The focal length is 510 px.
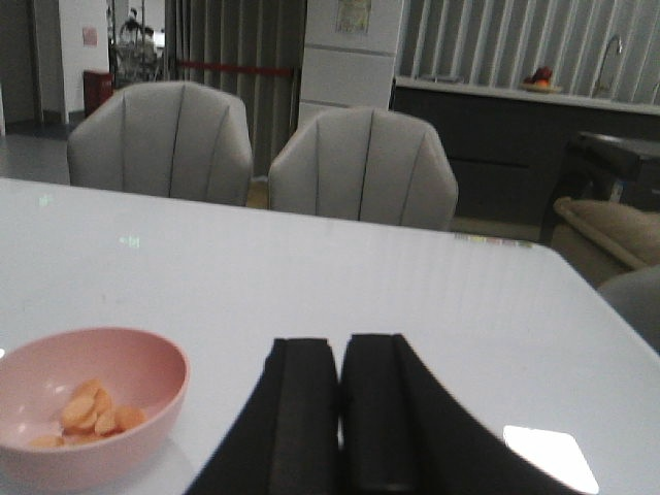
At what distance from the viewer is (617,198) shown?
1668 mm

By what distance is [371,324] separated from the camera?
574 millimetres

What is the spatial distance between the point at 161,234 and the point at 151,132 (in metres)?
0.727

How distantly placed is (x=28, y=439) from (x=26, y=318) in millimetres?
198

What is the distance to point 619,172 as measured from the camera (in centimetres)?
170.4

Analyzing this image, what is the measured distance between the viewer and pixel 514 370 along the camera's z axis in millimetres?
518

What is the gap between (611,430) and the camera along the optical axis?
445 mm

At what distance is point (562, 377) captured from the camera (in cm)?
51.6

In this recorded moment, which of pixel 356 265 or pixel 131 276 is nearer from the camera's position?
pixel 131 276

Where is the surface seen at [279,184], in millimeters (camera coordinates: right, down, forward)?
(-117, -128, 1257)

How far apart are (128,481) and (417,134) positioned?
112.5cm

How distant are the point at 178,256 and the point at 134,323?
0.182 metres

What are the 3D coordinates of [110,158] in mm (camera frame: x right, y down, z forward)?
(-574, -205, 1356)

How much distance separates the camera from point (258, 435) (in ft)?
0.269

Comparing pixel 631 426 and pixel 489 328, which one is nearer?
pixel 631 426

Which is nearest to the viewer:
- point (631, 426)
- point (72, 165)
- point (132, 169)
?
point (631, 426)

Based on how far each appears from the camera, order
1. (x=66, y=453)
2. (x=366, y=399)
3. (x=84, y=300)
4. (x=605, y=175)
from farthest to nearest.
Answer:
(x=605, y=175) > (x=84, y=300) > (x=66, y=453) > (x=366, y=399)

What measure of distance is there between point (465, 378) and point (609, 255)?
1.049 m

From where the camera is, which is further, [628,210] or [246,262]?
[628,210]

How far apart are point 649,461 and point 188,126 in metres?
1.270

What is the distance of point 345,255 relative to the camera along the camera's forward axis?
30.17 inches

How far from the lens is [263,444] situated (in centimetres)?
8.0

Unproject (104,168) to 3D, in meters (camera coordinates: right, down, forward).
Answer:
(-0.587, -0.177, 1.349)
